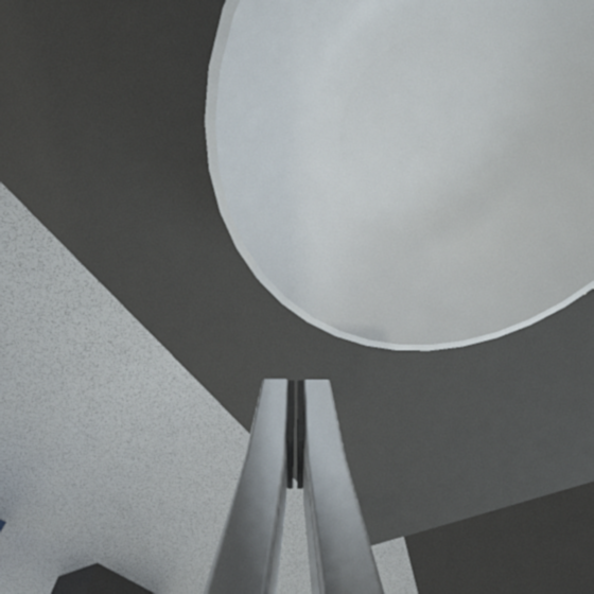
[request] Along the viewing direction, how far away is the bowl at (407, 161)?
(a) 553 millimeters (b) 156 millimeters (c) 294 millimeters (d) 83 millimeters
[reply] b
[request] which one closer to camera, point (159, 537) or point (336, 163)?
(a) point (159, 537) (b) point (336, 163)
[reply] b
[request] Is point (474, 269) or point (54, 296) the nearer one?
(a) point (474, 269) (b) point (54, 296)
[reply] a
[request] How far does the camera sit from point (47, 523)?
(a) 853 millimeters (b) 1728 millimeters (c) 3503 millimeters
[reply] b
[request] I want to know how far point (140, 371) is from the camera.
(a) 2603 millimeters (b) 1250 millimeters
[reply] b
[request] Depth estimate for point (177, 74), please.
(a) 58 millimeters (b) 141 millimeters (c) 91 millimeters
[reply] b
